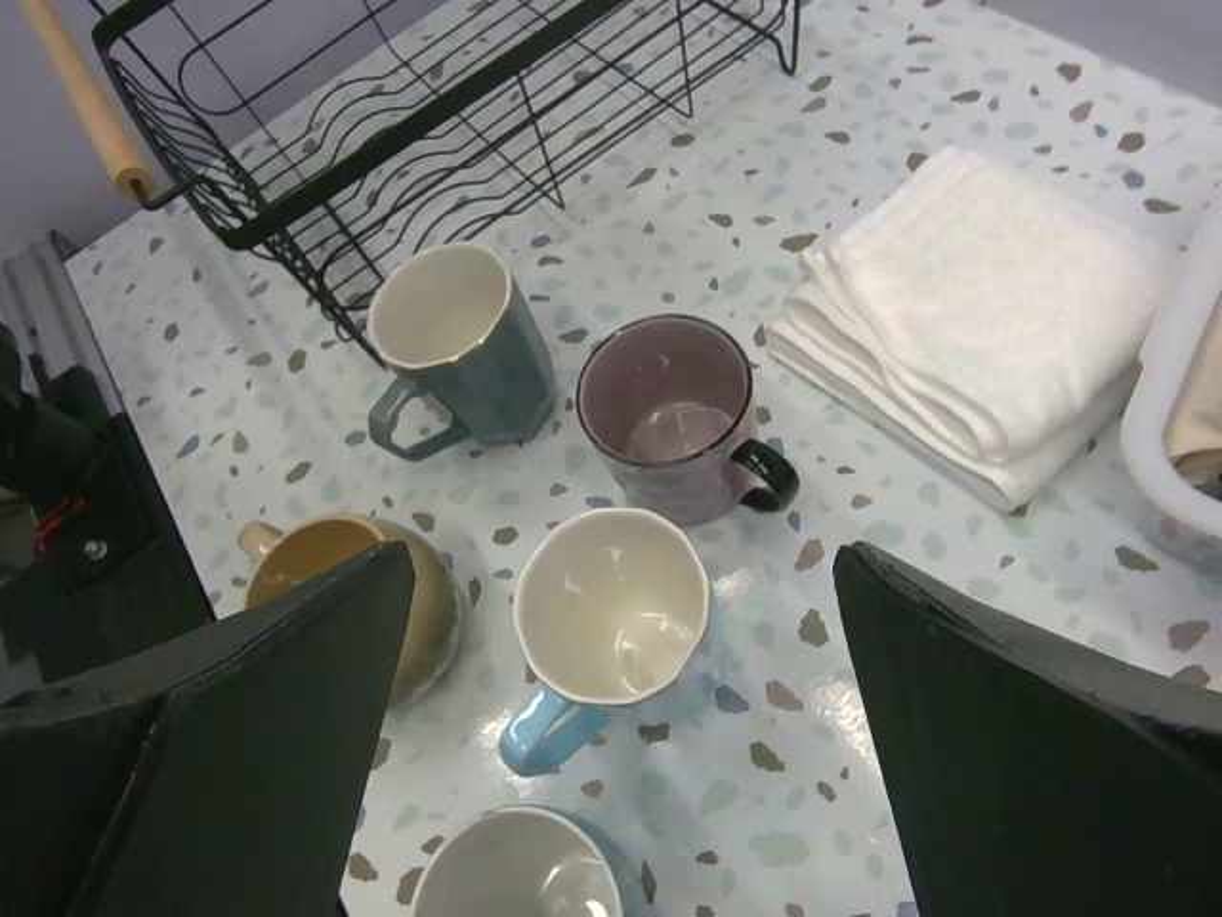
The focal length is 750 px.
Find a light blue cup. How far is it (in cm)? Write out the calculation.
Location: (613, 591)
Edges: (600, 728), (621, 508)
Apparent span = √((621 − 600)² + (728 − 508)²) = 221 px
Physical span ≈ 9.8 cm
Distance from the camera = focal length × physical span / apparent span = 750 × 9.8 / 221 = 33.3 cm
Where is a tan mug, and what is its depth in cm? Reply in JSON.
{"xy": [302, 553], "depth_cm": 39.0}
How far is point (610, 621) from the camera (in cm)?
37.5
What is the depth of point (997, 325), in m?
0.41
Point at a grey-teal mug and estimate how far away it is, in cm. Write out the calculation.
Location: (451, 323)
Edges: (432, 249), (468, 437)
Apparent span = √((468 − 432)² + (437 − 249)²) = 191 px
Physical span ≈ 10.9 cm
Distance from the camera = focal length × physical span / apparent span = 750 × 10.9 / 191 = 42.8 cm
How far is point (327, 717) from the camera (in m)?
0.11
